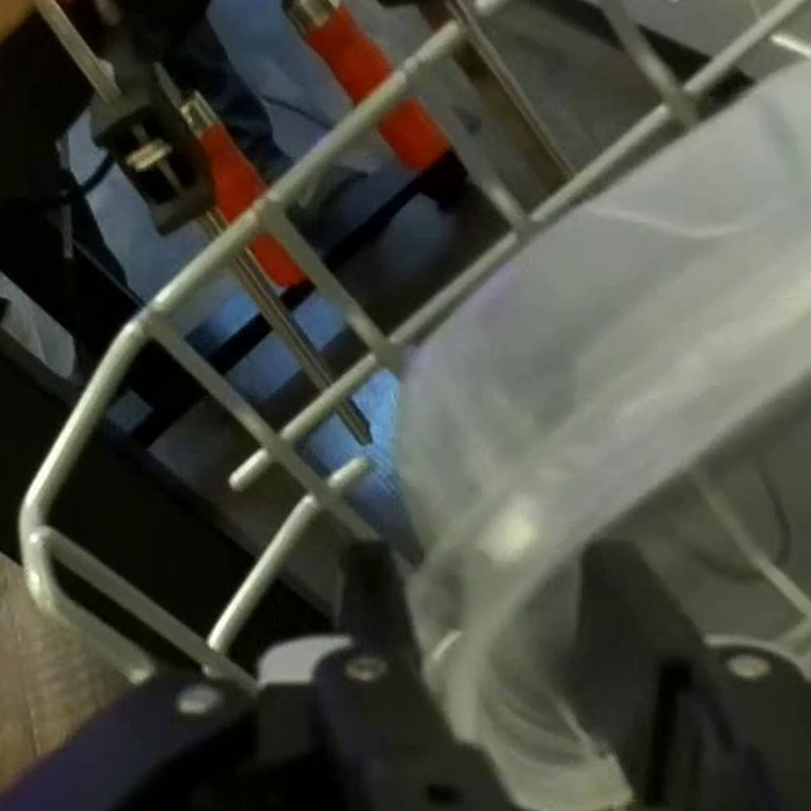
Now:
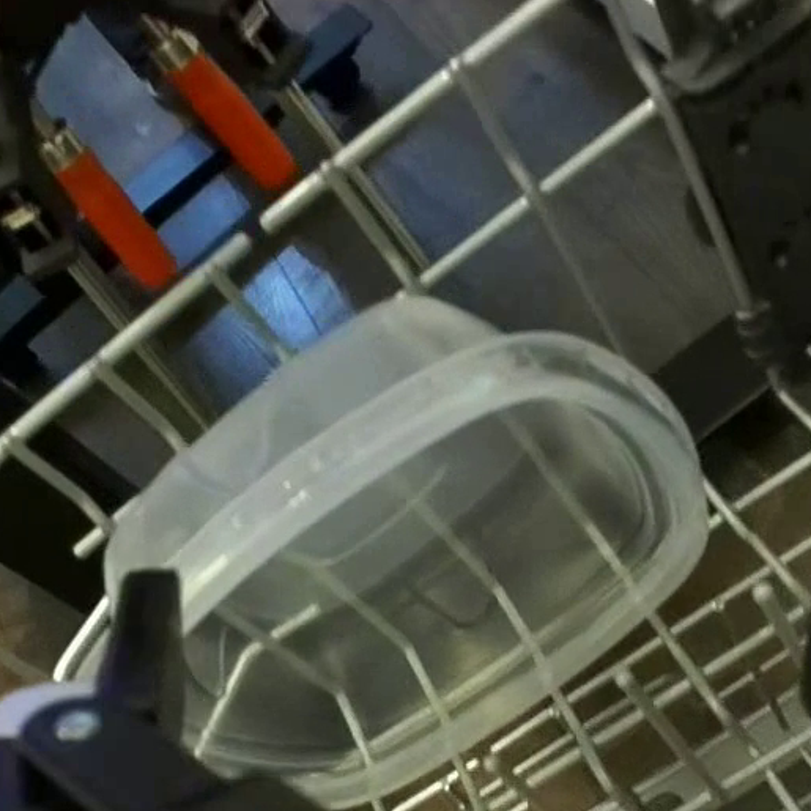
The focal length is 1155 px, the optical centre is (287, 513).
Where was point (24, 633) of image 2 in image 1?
hidden
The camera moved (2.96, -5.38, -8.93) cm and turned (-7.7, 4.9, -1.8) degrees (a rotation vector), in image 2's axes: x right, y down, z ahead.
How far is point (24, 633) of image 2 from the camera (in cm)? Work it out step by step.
Same point in image 1: hidden, so can't triangulate
Depth ~ 142.1 cm
